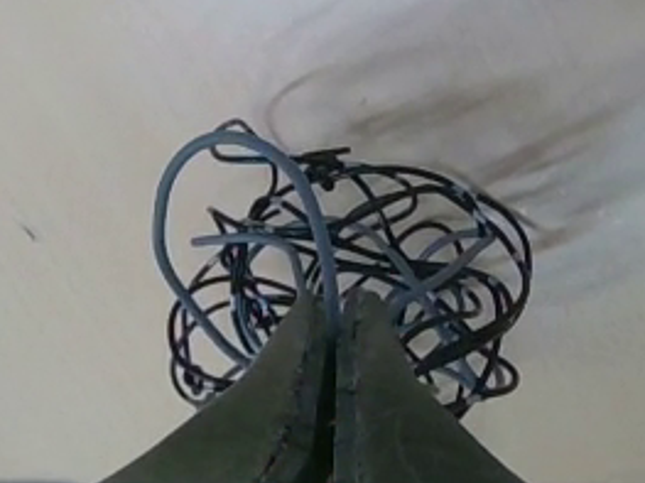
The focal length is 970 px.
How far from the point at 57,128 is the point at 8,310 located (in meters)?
0.081

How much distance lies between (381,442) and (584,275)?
0.430 feet

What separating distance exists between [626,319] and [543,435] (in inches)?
1.71

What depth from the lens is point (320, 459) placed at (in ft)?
0.291

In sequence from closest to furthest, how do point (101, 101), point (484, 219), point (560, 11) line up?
point (560, 11)
point (484, 219)
point (101, 101)

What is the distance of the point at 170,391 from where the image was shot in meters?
0.299

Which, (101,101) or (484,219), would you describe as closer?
(484,219)

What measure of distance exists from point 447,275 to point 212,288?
74 millimetres

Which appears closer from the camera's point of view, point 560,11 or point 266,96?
point 560,11

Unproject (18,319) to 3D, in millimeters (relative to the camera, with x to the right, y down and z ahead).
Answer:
(-97, 25, 318)

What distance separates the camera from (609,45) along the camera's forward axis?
7.03 inches

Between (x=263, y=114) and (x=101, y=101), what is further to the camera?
(x=101, y=101)

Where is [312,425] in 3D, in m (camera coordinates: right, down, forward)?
(-0.001, 0.018, 0.095)

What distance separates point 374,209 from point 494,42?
0.049 meters

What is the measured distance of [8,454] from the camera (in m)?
0.366

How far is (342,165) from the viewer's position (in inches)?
8.71

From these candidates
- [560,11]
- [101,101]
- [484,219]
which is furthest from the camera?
[101,101]

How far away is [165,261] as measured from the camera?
263mm

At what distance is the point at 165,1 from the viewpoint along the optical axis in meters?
0.222

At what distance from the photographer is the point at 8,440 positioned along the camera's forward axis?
360 millimetres

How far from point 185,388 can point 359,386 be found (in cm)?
19.9

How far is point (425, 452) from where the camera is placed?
0.280 feet

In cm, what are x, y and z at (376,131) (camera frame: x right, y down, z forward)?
(1.2, -2.5, 21.4)
